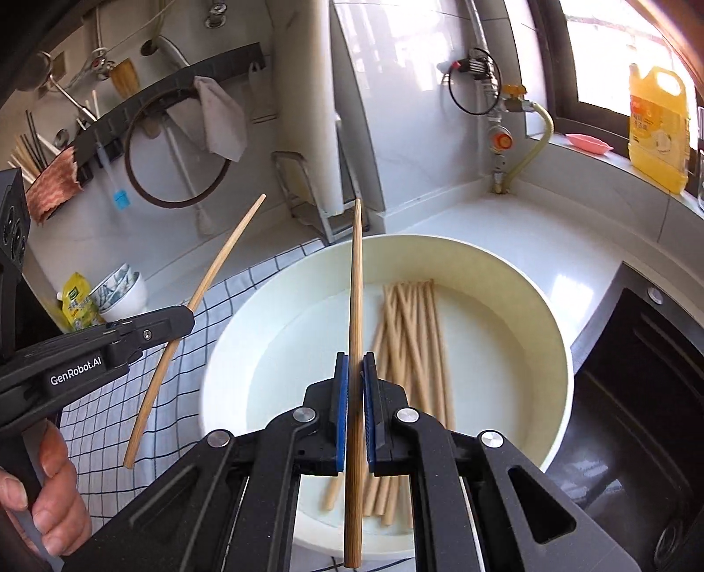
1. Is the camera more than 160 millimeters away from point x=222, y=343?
yes
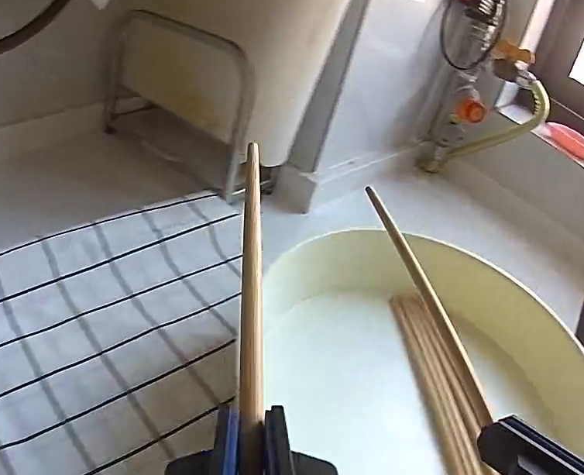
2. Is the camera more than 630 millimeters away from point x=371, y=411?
no
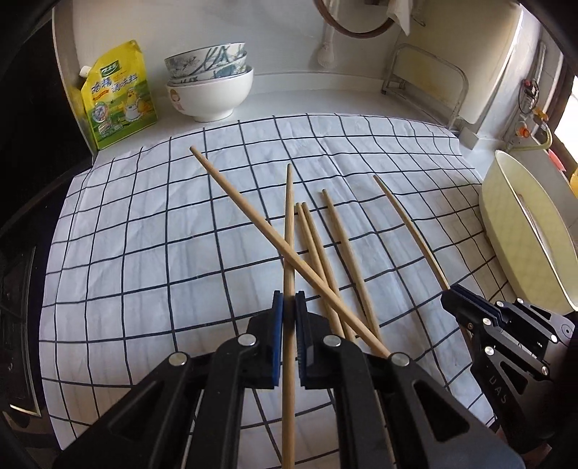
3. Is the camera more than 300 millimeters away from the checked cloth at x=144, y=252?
no
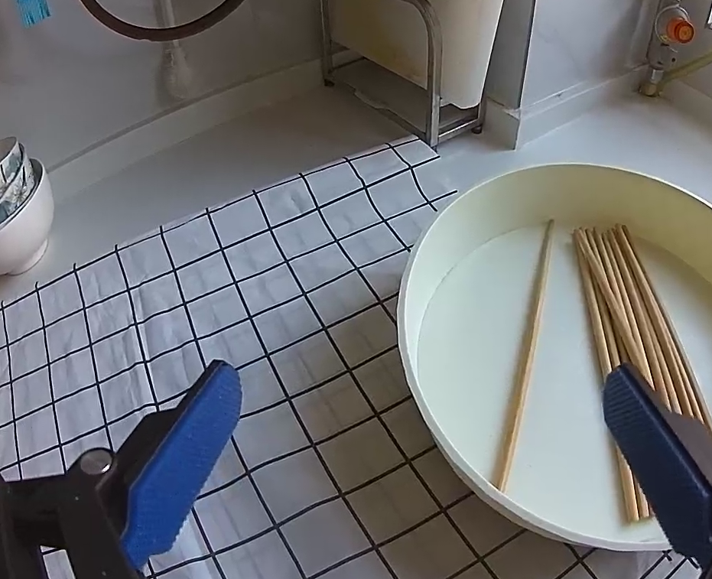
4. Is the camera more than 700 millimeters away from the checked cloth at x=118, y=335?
no
